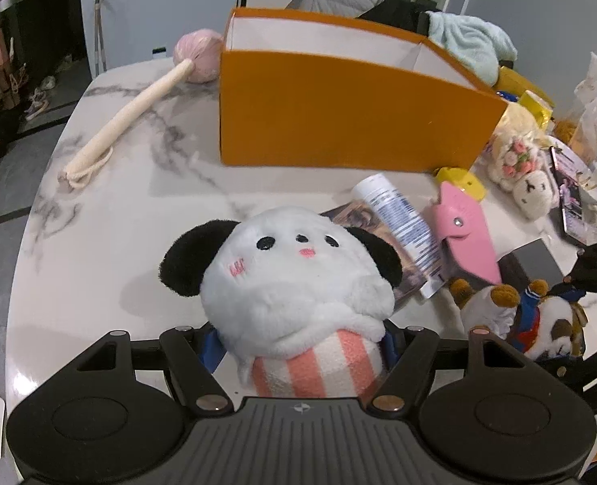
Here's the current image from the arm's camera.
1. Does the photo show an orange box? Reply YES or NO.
YES
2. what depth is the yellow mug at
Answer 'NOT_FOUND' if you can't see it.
NOT_FOUND
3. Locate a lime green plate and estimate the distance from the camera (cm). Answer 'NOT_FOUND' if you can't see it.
NOT_FOUND
